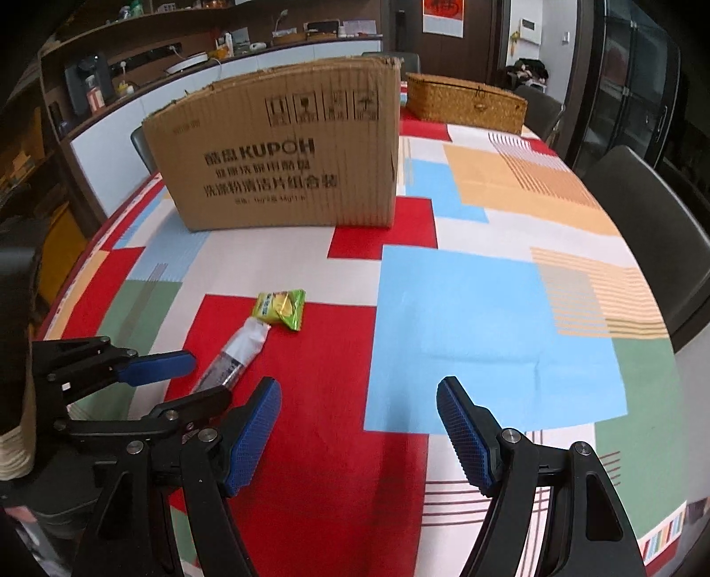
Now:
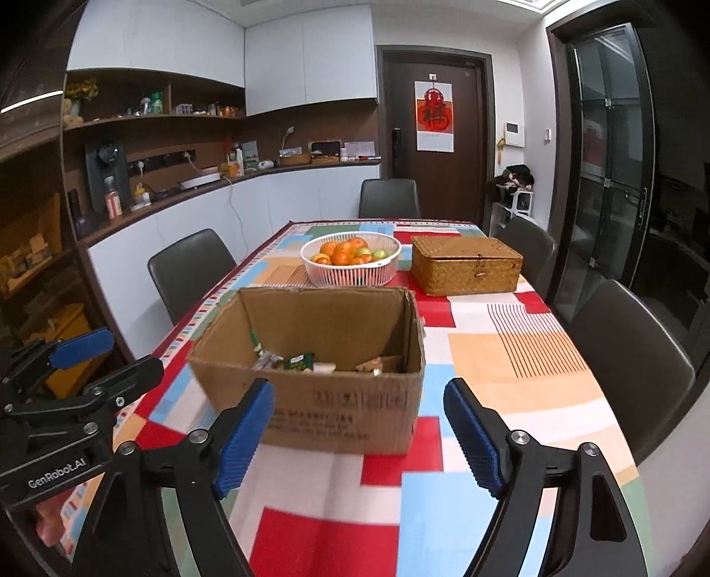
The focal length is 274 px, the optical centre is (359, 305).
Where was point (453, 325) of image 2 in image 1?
[449, 140]
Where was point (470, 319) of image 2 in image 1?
[468, 139]
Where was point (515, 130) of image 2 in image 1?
[531, 27]
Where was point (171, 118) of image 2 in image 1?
[153, 16]
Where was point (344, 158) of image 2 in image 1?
[343, 35]
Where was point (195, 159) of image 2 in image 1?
[181, 50]
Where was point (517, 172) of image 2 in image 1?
[530, 65]
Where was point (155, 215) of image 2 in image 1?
[139, 99]
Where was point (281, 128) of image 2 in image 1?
[274, 14]
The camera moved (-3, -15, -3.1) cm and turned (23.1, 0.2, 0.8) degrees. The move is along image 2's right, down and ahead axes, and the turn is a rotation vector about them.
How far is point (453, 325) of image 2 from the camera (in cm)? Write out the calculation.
In image 1: (449, 140)
Lens distortion: too large to triangulate
Estimated depth ~ 51.2 cm
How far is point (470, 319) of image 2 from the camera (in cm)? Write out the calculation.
In image 1: (468, 139)
Lens distortion: too large to triangulate
Estimated depth ~ 52.4 cm
